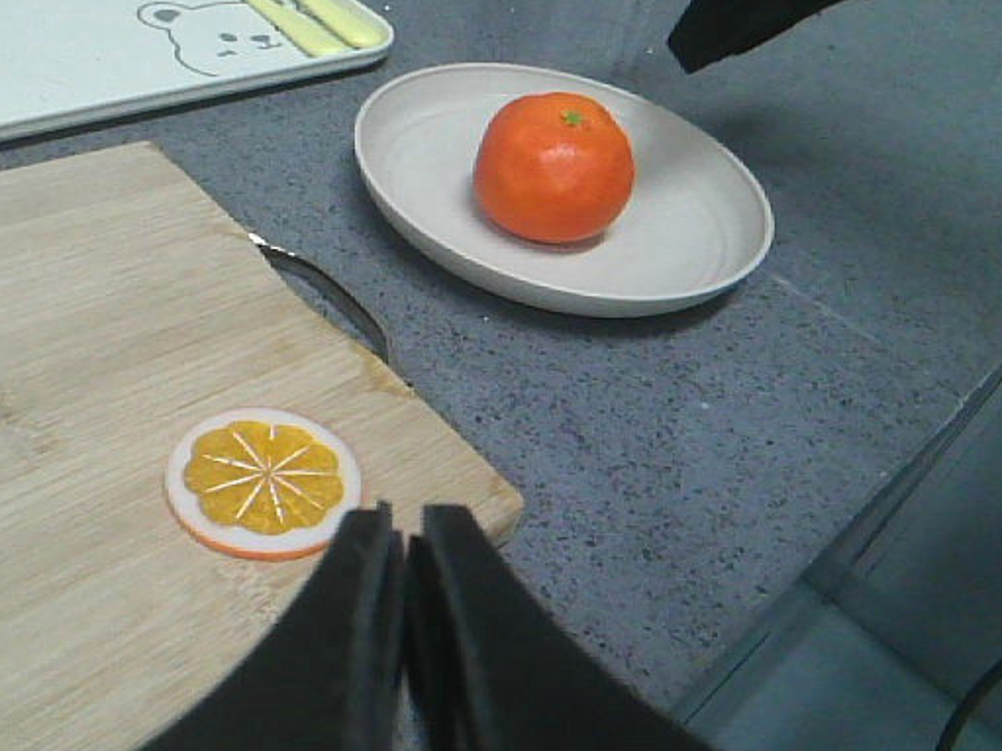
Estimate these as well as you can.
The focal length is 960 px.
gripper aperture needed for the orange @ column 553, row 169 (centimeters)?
7.1

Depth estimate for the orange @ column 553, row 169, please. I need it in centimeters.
41.3

